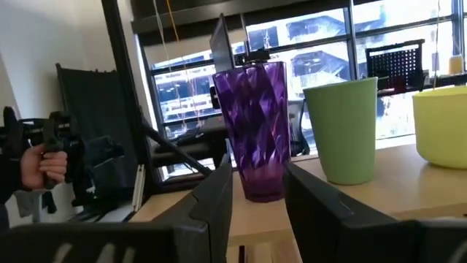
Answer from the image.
How wide must the gripper open to fit around the purple tumbler?
=> Roughly 7 centimetres
Range to the yellow mug at x=440, y=104?
=> Roughly 27 centimetres
Estimate how far from the lens the green cup is.
=> Roughly 26 centimetres
Guess how far the purple tumbler is from the lens.
=> Roughly 24 centimetres
